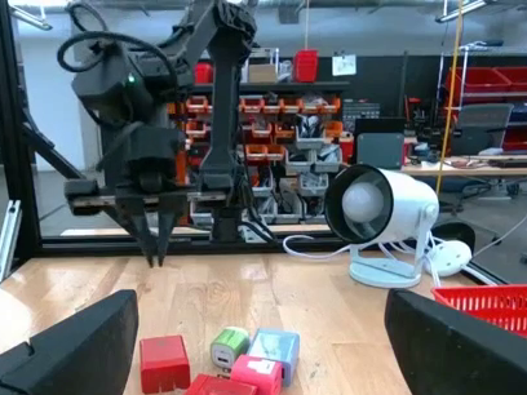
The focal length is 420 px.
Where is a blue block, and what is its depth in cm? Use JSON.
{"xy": [274, 346], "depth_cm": 40.4}
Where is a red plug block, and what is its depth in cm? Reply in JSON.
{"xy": [164, 363], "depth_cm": 38.2}
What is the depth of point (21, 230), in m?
0.725
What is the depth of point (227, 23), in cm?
64.9
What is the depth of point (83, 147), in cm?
508.0
